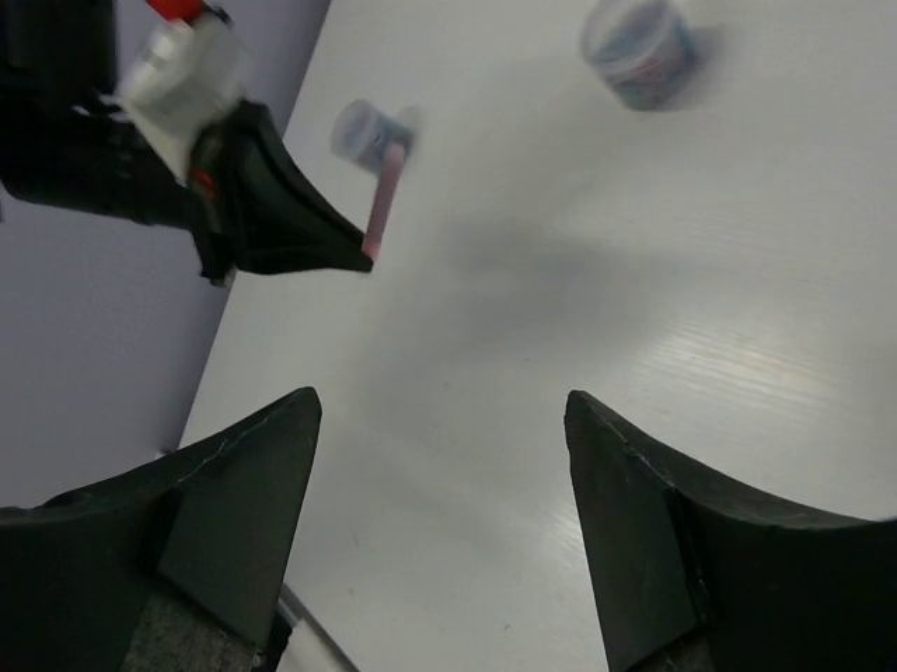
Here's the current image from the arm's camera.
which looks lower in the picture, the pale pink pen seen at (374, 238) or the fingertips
the fingertips

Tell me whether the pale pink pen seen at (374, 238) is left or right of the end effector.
left

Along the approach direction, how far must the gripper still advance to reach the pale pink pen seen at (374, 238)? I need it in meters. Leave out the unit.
0.195

